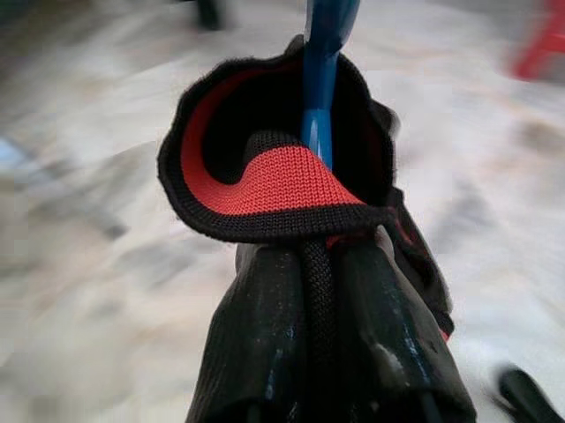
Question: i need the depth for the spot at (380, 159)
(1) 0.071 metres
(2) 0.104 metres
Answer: (2) 0.104 metres

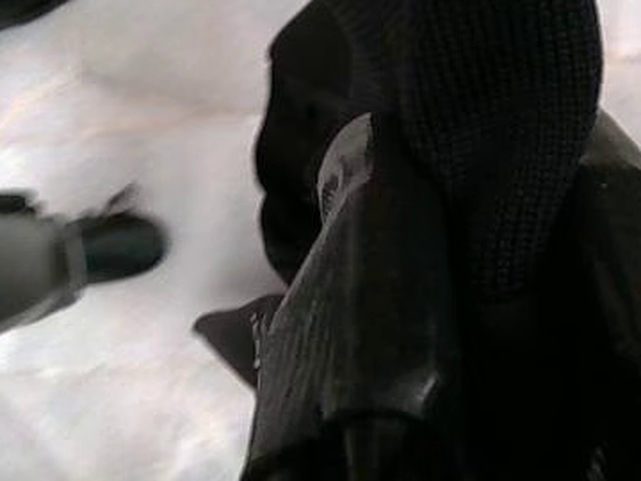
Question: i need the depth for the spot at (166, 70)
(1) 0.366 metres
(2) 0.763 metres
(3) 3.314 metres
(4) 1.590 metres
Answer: (2) 0.763 metres

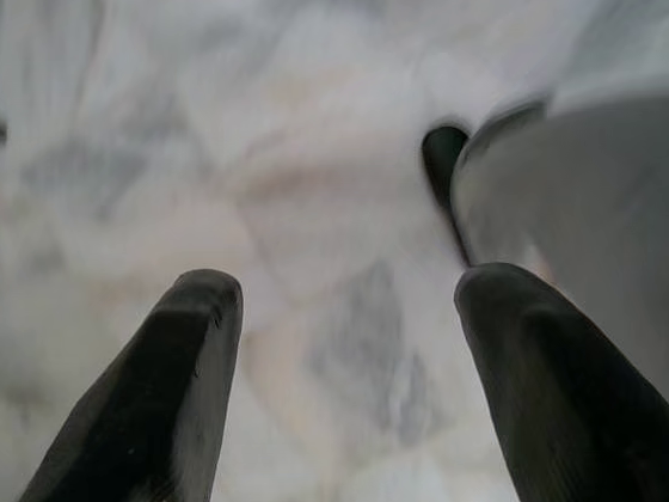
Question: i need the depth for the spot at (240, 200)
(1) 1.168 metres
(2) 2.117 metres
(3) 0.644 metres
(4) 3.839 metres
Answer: (3) 0.644 metres

